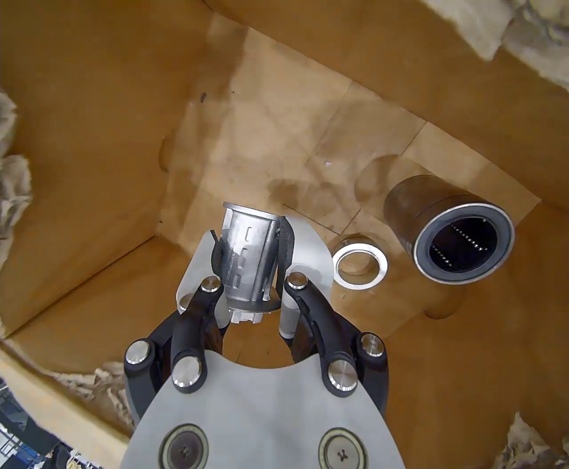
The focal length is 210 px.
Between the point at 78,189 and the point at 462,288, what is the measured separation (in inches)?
11.95

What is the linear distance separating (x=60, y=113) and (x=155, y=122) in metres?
0.066

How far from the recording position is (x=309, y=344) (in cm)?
7.5

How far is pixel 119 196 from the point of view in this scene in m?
0.158

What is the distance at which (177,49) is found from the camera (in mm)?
134

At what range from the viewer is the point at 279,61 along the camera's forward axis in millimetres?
154

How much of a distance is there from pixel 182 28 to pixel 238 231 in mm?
137

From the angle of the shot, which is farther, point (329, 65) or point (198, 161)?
point (198, 161)

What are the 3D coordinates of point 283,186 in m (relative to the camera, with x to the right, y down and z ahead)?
(0.009, -0.037, 0.192)

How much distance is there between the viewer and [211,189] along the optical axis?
0.207m

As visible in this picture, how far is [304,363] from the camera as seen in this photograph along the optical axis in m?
0.062

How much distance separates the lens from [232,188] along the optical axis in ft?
0.665

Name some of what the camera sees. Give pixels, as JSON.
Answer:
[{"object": "dark linear bearing", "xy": [449, 228]}, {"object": "silver ring", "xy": [360, 268]}]

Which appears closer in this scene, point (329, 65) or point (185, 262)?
point (329, 65)

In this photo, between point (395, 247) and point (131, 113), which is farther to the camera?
point (395, 247)

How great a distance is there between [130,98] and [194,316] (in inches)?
5.19

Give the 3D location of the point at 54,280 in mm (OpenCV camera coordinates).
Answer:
(-149, 36, 139)

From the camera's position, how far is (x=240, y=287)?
113mm
